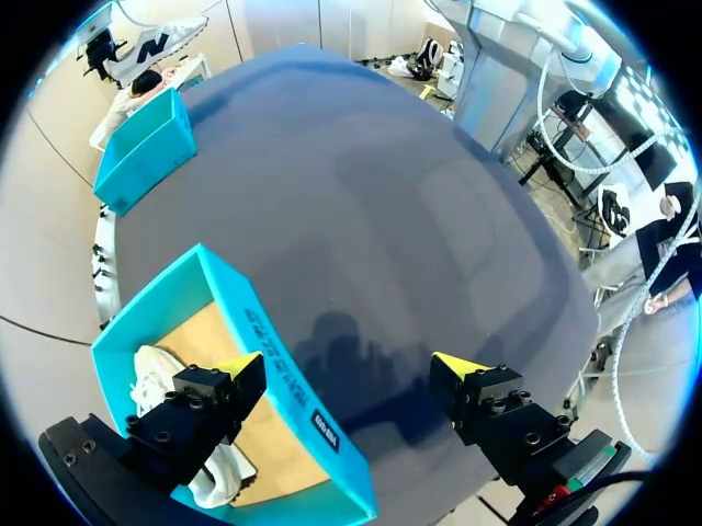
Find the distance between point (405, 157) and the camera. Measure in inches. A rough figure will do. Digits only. 18
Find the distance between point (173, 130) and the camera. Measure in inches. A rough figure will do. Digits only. 14
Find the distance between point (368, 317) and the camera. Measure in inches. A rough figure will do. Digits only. 14
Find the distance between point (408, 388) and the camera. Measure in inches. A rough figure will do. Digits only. 12
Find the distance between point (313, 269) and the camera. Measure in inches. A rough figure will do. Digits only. 15
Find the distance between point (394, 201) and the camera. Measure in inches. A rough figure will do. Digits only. 16
